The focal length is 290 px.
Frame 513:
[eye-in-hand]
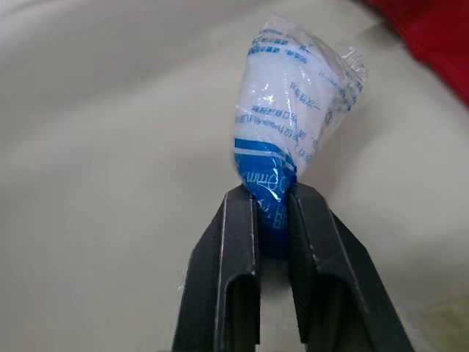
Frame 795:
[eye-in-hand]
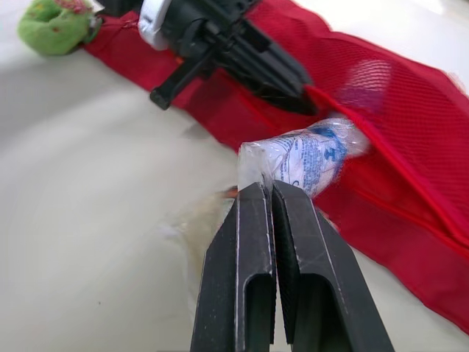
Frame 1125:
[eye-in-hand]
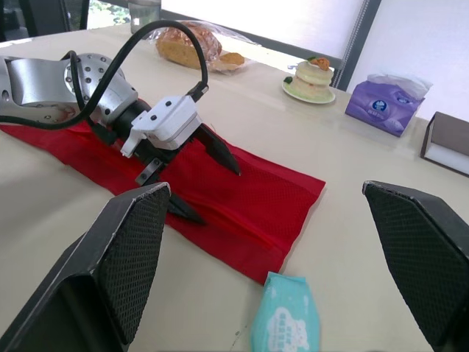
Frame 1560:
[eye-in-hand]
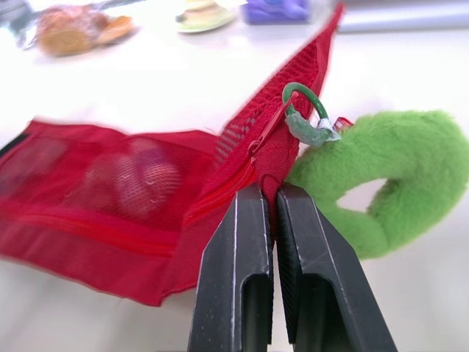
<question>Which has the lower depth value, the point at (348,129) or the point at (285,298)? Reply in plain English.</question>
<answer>I'd say the point at (285,298).</answer>
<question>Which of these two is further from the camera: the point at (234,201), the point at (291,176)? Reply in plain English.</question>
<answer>The point at (291,176) is deeper.</answer>
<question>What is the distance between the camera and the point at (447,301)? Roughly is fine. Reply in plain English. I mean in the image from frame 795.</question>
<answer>Approximately 14 cm.</answer>
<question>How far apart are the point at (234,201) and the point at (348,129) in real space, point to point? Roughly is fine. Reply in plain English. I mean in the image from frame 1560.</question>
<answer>Roughly 6 cm in a straight line.</answer>
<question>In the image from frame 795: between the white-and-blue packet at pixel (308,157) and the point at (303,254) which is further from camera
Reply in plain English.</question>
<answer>The white-and-blue packet at pixel (308,157).</answer>
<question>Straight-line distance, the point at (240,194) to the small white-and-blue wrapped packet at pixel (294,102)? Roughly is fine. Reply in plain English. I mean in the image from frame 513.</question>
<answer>My estimate is 3 cm.</answer>
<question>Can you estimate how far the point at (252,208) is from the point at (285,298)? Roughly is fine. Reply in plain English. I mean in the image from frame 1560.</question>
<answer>2 cm</answer>
